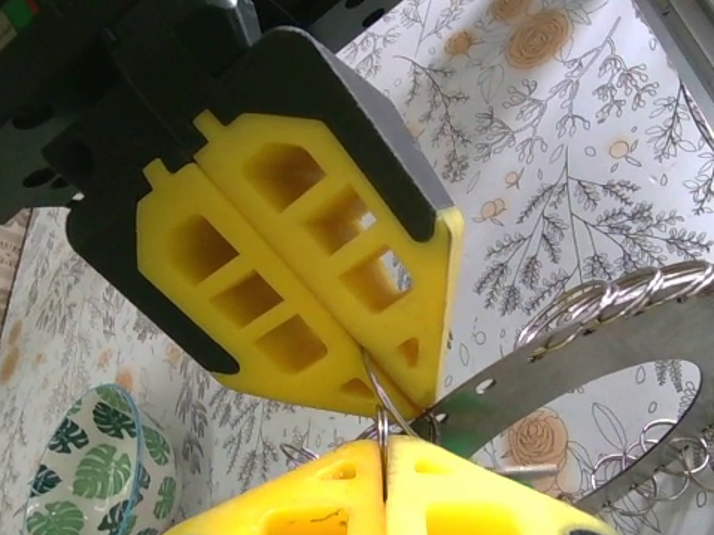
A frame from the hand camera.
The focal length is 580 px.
depth of the spot at <613, 258>
Give it in mm. A rough figure will do. Write numbers in words. Answer: two hundred fifty millimetres
Could you work out the distance between the spot at <613, 258> and the spot at <647, 312>, in mm? A rough figure will do. Write numbers in words. Answer: one hundred forty-nine millimetres
What's the range from the camera to the spot at <647, 312>, in mm? A rough figure will do. Write numbers in words. Answer: one hundred thirteen millimetres
Need the closer of the spot at <304, 486> and the spot at <604, 410> to the camera. Answer: the spot at <304, 486>
Do you think the spot at <206, 87> or the spot at <708, 178> is closer to the camera? Answer: the spot at <206, 87>
